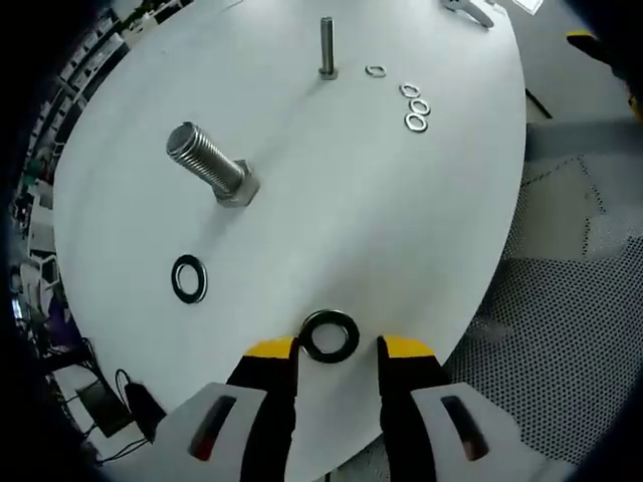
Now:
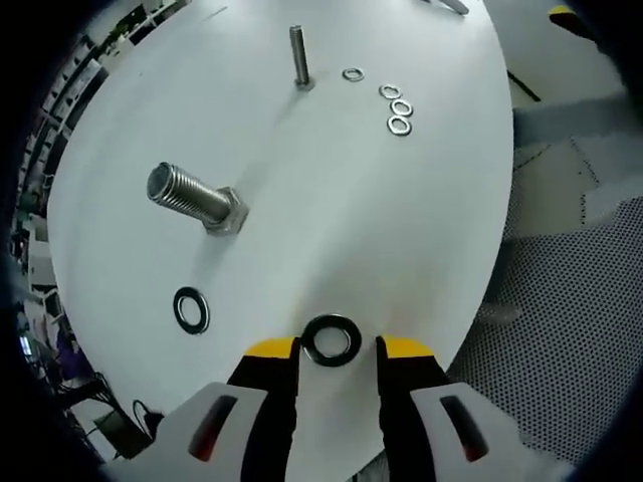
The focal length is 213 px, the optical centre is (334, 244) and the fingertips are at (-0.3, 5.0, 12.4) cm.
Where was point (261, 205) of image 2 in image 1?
[273, 183]
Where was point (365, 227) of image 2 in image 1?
[374, 217]
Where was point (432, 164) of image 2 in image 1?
[444, 163]
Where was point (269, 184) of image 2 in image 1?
[284, 162]
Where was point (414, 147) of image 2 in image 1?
[429, 145]
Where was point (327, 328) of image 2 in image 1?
[326, 324]
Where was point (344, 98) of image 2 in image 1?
[364, 92]
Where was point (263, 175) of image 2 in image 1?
[279, 153]
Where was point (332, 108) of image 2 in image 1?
[352, 99]
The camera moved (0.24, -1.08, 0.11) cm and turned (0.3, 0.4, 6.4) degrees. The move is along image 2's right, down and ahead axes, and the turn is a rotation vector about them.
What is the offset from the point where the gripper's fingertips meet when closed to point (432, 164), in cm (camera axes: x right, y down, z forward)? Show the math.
In image 1: (444, 163)
Lens distortion: too large to triangulate
Depth by eye ≈ 13.3 cm
Right of the camera ≈ 7.0 cm
Down from the camera ≈ -5.7 cm
From the fingertips = (right, down, depth) − fingertips = (7.0, -5.7, 13.3) − (-0.3, 5.0, 12.4) = (7.3, -10.7, 0.9) cm
Would the fingertips close on that exact spot? no
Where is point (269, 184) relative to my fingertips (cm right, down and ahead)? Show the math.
In image 1: (284, 162)
Lens distortion: too large to triangulate
Depth by eye ≈ 13.3 cm
Right of the camera ≈ -4.3 cm
Down from the camera ≈ -4.0 cm
From the fingertips = (right, down, depth) − fingertips = (-4.3, -4.0, 13.3) − (-0.3, 5.0, 12.4) = (-4.0, -9.0, 0.9) cm
Would the fingertips close on that exact spot? no
